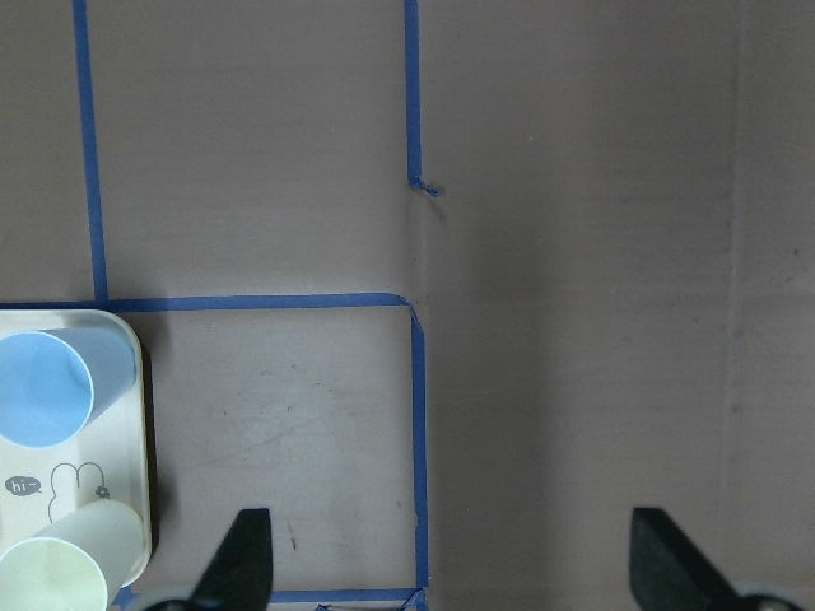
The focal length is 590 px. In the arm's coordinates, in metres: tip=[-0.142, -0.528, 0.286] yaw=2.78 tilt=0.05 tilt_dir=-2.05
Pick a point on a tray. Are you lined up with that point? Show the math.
Tray: pixel (49, 483)
Where the gripper would land: (428, 358)
Error right in the picture ≈ -0.304 m
Error up in the picture ≈ -0.093 m
Picture right, in the arm's axes = (cos(yaw), sin(yaw)) = (cos(2.78), sin(2.78)) = (-0.935, 0.354)
Picture up, in the arm's axes = (-sin(yaw), cos(yaw)) = (-0.354, -0.935)
Move = error right · picture right + error up · picture up = -0.304 · (-0.935, 0.354) + (-0.093) · (-0.354, -0.935) = (0.317, -0.021) m
Goal = tip + move = (-0.142, -0.528) + (0.317, -0.021) = (0.175, -0.549) m
Length of the move = √(0.317² + (-0.021)²) = 0.318 m
Lined up (within 0.02 m)? 0.318 ≥ 0.02, so no
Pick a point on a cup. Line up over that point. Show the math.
Cup: pixel (64, 376)
Where the gripper would land: (428, 358)
Error right in the picture ≈ -0.277 m
Error up in the picture ≈ -0.005 m
Picture right, in the arm's axes = (cos(yaw), sin(yaw)) = (cos(2.78), sin(2.78)) = (-0.935, 0.354)
Picture up, in the arm's axes = (-sin(yaw), cos(yaw)) = (-0.354, -0.935)
Move = error right · picture right + error up · picture up = -0.277 · (-0.935, 0.354) + (-0.005) · (-0.354, -0.935) = (0.261, -0.093) m
Goal = tip + move = (-0.142, -0.528) + (0.261, -0.093) = (0.119, -0.621) m
Length of the move = √(0.261² + (-0.093)²) = 0.277 m
Lined up already (within 0.02 m)? 0.277 ≥ 0.02, so no
